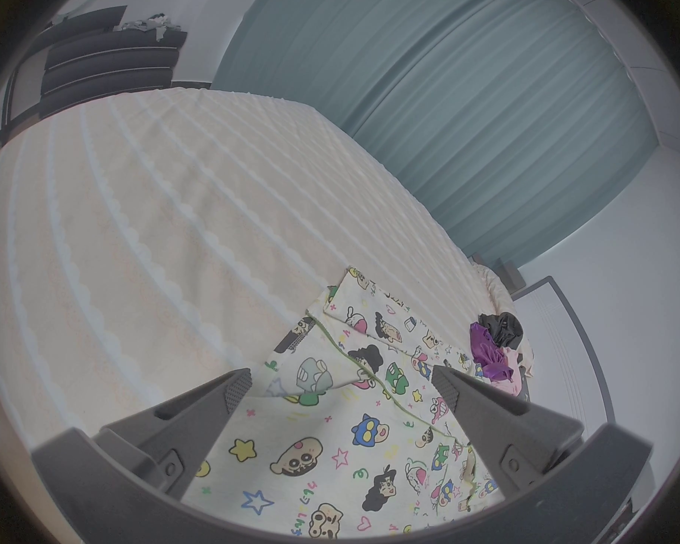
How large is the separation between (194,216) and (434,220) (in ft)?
3.713

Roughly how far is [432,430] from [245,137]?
68.9 centimetres

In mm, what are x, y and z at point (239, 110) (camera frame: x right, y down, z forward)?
(-299, -481, 437)

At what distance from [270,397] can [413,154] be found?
1479 millimetres

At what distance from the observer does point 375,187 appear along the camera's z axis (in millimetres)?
694

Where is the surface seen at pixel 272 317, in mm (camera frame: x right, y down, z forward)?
(-76, 51, 208)

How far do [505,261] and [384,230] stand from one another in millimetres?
1629

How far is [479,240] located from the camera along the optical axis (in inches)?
53.95

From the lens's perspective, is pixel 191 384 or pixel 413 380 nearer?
pixel 191 384

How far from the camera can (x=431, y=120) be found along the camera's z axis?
3.267 feet

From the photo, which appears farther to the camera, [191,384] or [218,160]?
[218,160]

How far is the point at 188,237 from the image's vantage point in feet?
0.627

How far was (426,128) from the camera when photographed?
1.038m

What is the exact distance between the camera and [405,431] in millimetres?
211

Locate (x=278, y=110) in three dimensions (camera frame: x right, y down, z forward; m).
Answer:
(-0.243, -0.636, 0.614)

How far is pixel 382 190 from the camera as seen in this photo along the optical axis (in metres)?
0.727

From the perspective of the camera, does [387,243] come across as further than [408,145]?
No

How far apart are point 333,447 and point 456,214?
1.559m

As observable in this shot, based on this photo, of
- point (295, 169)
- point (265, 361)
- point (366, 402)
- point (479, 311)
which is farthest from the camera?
point (479, 311)

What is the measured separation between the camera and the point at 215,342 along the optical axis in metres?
0.158

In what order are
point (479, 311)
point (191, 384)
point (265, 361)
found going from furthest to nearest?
point (479, 311)
point (265, 361)
point (191, 384)

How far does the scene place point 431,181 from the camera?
122.2 centimetres

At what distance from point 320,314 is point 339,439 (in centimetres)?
14.7
